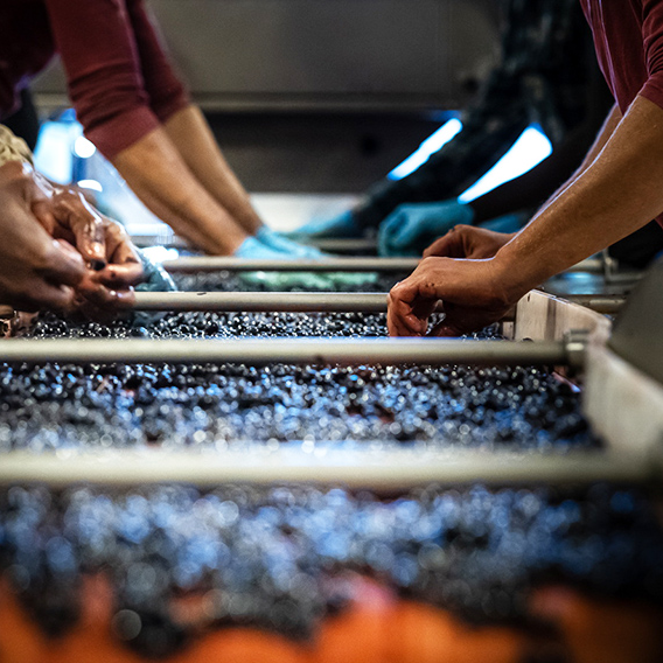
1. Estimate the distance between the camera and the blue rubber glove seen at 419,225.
112.3 cm.
